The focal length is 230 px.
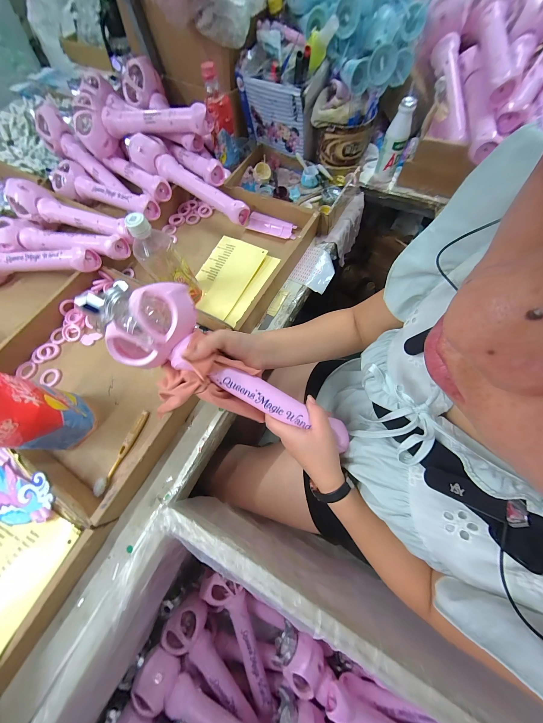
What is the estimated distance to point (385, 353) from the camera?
0.284m

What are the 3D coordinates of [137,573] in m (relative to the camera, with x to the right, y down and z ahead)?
(-0.176, 0.280, 0.302)

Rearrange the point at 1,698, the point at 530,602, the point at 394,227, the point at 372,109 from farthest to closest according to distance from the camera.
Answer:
the point at 394,227 → the point at 372,109 → the point at 1,698 → the point at 530,602

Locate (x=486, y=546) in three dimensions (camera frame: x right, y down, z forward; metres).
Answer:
(0.157, 0.136, 0.168)

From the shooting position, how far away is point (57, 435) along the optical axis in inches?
13.76

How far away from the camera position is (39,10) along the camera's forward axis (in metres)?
1.002

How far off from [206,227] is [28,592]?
2.335ft

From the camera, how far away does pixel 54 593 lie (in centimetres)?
28.4

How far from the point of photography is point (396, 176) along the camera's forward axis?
2.104 ft

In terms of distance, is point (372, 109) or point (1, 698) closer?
point (1, 698)

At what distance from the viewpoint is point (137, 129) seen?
535mm

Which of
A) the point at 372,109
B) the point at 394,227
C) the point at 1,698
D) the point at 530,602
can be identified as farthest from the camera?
the point at 394,227

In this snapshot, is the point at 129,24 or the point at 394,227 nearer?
the point at 129,24

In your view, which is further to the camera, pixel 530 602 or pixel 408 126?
pixel 408 126

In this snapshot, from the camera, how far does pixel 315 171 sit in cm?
60.1

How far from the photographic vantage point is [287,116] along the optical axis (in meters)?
0.530

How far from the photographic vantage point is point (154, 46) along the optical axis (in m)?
0.533

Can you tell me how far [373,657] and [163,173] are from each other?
0.933 metres

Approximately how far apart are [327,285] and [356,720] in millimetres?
828

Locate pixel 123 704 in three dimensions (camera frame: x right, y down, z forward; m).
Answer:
(-0.290, 0.674, 0.449)

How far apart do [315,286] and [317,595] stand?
52.3cm

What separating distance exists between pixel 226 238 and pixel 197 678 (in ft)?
3.128

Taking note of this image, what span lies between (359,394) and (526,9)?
90.0 cm
